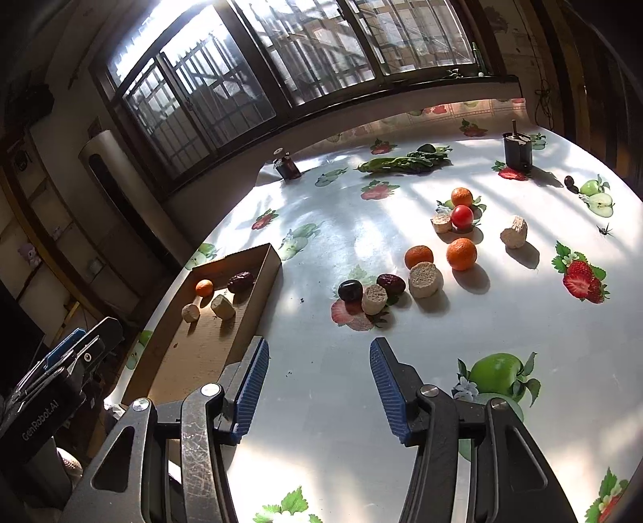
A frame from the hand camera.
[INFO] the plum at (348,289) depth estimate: 26 cm
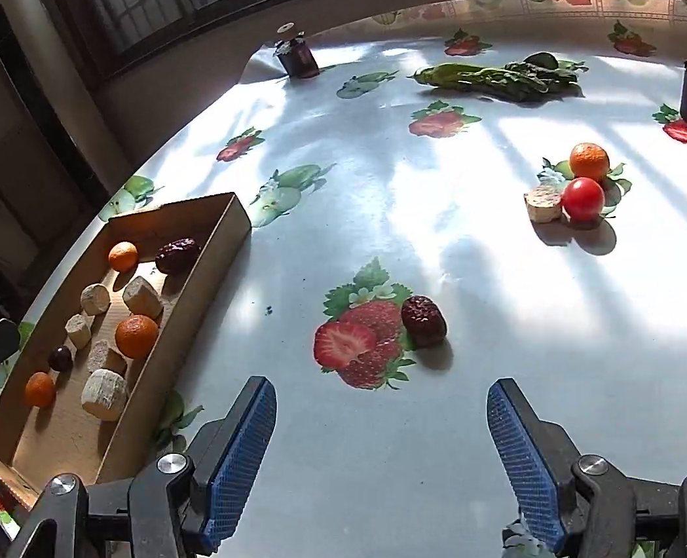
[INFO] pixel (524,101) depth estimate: 37 cm
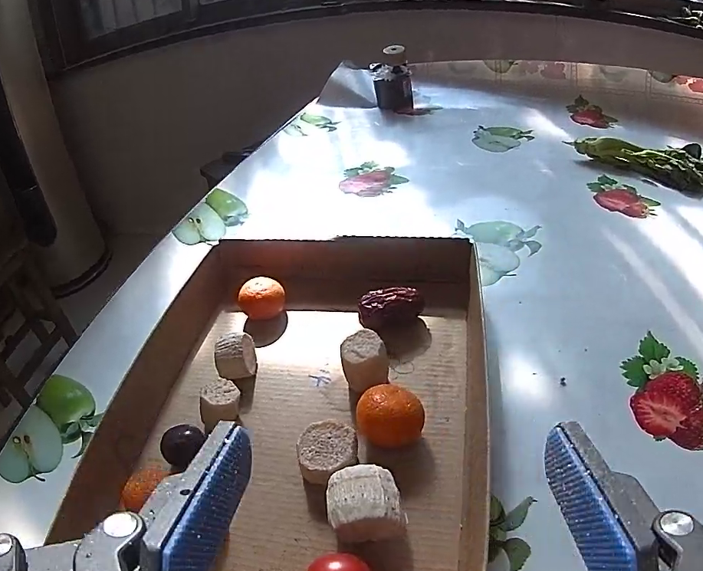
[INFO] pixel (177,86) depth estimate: 150 cm
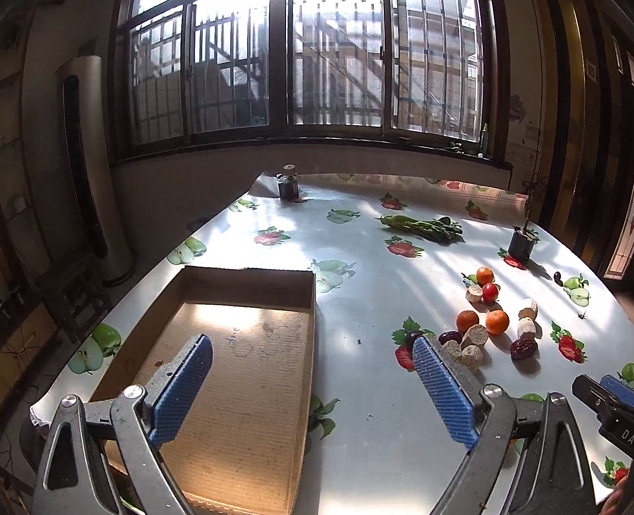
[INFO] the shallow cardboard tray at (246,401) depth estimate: 22 cm
